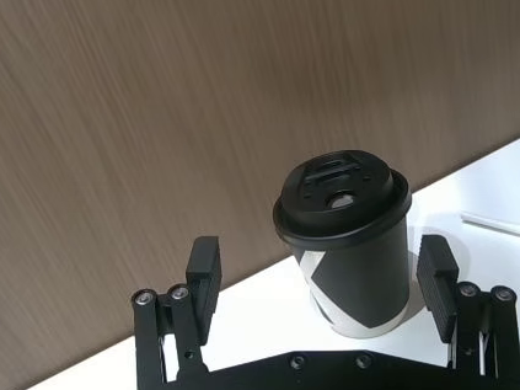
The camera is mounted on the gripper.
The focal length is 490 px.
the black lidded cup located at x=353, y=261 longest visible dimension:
124 mm
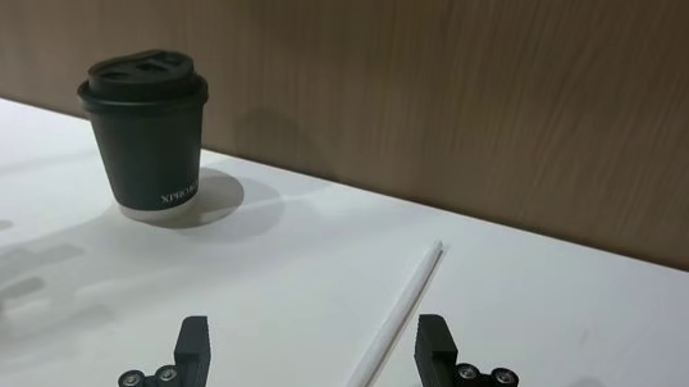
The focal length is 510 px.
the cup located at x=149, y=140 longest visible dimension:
113 mm
